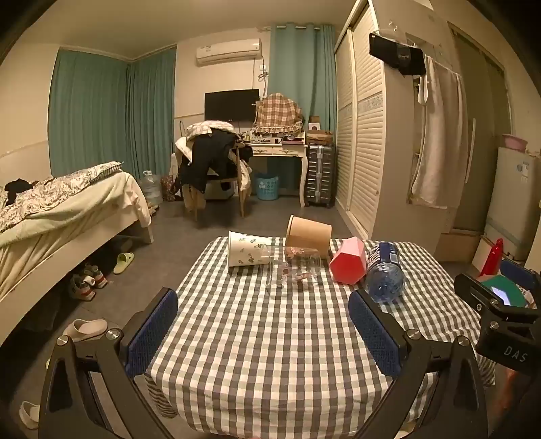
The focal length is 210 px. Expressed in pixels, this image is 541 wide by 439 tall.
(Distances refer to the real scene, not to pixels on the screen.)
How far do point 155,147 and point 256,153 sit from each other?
1.78m

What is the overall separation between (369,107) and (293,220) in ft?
4.75

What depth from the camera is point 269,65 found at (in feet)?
6.63

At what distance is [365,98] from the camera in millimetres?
1262

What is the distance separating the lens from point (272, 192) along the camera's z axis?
2.48 metres

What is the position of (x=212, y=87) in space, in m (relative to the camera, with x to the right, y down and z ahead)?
(-0.677, -1.929, 2.245)

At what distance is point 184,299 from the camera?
1.031 ft

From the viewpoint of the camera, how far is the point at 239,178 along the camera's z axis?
181.0 centimetres

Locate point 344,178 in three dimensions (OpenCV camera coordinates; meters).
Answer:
(0.840, -0.547, 1.988)

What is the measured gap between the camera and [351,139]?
168.9 cm

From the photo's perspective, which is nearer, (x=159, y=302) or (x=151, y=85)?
(x=159, y=302)

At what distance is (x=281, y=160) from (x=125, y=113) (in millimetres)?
2712

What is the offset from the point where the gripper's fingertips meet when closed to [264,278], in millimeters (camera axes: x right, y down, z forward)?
(3, 50, 244)

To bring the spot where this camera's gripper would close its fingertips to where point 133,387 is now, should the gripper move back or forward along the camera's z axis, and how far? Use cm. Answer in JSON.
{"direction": "back", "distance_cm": 9.0}

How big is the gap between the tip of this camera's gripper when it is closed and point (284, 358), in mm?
153

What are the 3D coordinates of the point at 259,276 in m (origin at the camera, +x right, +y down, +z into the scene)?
(-0.007, 0.082, 0.378)

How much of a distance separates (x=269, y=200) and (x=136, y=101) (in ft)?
9.04

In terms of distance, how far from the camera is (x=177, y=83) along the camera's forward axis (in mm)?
2274

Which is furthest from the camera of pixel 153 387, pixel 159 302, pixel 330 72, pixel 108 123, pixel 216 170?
pixel 108 123

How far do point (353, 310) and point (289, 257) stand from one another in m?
0.25

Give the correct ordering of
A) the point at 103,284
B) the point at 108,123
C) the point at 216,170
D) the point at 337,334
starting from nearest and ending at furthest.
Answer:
1. the point at 337,334
2. the point at 103,284
3. the point at 216,170
4. the point at 108,123

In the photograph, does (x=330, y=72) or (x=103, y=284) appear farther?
(x=330, y=72)

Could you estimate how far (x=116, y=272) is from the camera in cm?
111.4

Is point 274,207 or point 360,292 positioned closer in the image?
point 360,292

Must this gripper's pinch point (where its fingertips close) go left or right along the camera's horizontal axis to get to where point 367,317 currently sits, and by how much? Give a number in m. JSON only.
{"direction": "right", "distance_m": 0.053}

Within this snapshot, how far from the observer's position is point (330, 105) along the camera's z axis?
2.11 metres

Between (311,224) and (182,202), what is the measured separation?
2.40 meters
